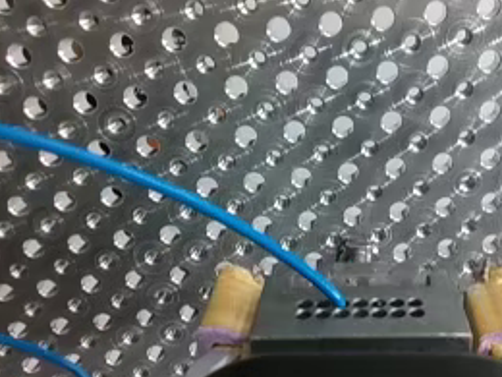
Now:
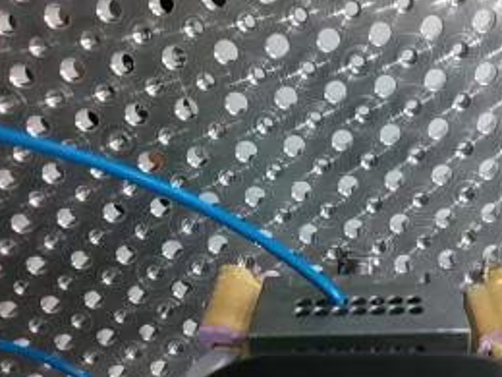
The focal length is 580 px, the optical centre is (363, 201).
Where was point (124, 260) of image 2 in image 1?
[121, 244]
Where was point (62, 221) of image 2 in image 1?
[59, 204]
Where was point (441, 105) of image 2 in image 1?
[443, 92]
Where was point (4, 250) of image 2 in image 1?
[1, 232]
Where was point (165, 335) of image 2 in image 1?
[162, 320]
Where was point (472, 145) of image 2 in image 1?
[473, 134]
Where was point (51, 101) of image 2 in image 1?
[48, 82]
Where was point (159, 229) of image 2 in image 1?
[157, 213]
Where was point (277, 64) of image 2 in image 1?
[278, 48]
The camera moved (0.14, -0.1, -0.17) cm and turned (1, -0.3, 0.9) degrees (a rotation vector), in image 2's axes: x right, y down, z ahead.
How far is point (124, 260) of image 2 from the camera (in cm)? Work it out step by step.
Same point in image 1: (121, 244)
Lens distortion: small
Without the rotation = (121, 244) rotated by (-1, 0.3, -0.9) degrees = (125, 258)
Shift in y = 258 - 260 = -2 px, too small to triangulate
Estimated depth: about 25.6 cm
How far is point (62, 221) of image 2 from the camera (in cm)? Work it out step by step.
Same point in image 1: (59, 204)
Lens distortion: small
Without the rotation = (59, 204) rotated by (-1, 0.3, -0.9) degrees = (63, 219)
Shift in y = 219 - 221 = -2 px, too small to triangulate
Estimated depth: about 24.9 cm
